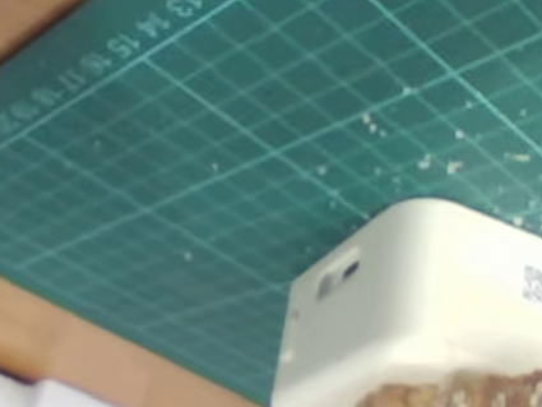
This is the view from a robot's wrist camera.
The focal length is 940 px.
Prompt: How far apart are the surface at (84, 69) and the surface at (228, 125) in real space, point to point? Measure in meters. Leave out the unit.
Response: 0.050

Prompt: What's the z-distance of the surface at (228, 125) from the camera? Measure in meters. Leave out the unit.
Response: 0.315

Prompt: In three-dimensional space, how far apart are the surface at (60, 46) and the surface at (385, 274)? Measure in meters. Leave out the unit.
Response: 0.130

Prompt: In this picture, how far from the camera is the surface at (60, 46)? Measure in meters. Leave out the unit.
Response: 0.296

